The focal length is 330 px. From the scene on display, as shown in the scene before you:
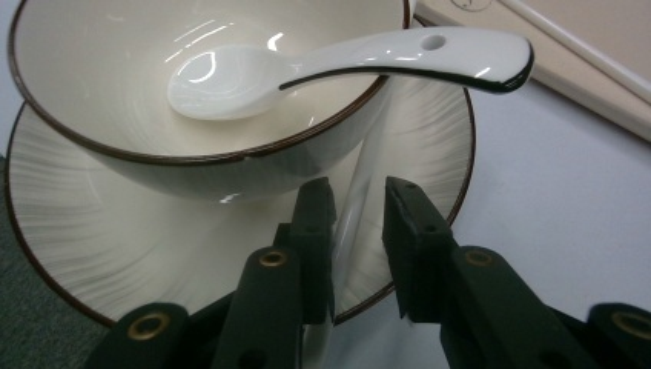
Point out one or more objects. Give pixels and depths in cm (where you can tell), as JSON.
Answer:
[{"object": "chopstick", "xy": [349, 231]}, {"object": "plate", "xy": [430, 145], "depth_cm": 14.3}]

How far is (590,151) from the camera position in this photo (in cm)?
16.5

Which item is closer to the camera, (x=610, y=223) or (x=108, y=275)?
(x=108, y=275)

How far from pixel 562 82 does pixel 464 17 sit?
7.1 cm

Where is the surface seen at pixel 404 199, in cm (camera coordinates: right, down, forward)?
(2.1, 0.4, 8.9)

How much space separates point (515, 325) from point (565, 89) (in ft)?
0.562

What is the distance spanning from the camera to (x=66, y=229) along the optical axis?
0.406 feet

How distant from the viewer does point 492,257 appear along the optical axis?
2.75 inches

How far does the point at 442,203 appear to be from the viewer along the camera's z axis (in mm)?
120

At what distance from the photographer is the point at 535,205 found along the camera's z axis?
0.151m

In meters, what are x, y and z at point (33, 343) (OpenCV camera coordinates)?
(-0.106, 0.057, 0.120)

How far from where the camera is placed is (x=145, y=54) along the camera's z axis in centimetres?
13.1

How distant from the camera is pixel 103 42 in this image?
118mm

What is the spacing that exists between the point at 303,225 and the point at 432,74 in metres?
0.045

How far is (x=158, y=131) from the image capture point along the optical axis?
0.131 m

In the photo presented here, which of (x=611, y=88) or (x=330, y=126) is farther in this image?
(x=611, y=88)

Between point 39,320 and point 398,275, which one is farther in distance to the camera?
point 39,320

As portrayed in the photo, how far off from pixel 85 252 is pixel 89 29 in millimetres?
79
